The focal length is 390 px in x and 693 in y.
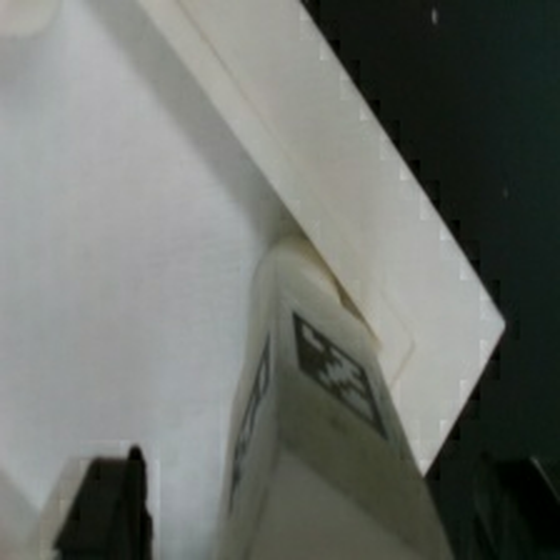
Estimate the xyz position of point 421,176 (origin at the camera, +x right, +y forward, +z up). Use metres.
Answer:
(0.049, 0.142, 0.020)

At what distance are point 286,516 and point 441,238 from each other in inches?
3.15

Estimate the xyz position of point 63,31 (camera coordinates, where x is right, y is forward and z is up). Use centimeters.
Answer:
(-7.3, 13.1, 4.5)

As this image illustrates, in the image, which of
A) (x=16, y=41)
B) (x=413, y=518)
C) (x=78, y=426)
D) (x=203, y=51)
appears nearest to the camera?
(x=413, y=518)

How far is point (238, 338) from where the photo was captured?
14.9 cm

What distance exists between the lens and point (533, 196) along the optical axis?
0.144 m

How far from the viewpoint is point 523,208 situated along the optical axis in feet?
0.474

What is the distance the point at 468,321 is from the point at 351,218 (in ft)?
0.135

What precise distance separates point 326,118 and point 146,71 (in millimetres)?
64

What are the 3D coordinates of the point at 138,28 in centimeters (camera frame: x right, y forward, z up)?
(-4.8, 13.1, 4.6)

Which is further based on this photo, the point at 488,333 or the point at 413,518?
the point at 488,333

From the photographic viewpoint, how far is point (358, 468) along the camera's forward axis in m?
0.063

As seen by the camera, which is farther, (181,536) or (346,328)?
(181,536)

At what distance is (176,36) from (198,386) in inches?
2.96

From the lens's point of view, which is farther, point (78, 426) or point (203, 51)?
point (78, 426)

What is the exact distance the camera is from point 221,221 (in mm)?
141

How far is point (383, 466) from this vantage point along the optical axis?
0.068 metres

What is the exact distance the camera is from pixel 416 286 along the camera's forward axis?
0.389ft

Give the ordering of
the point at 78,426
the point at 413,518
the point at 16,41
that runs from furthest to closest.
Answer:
the point at 78,426 > the point at 16,41 > the point at 413,518

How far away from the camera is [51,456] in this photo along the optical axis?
0.508ft

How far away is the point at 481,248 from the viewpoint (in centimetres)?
14.7

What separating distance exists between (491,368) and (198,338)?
0.113 metres

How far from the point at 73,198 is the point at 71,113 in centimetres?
1.6
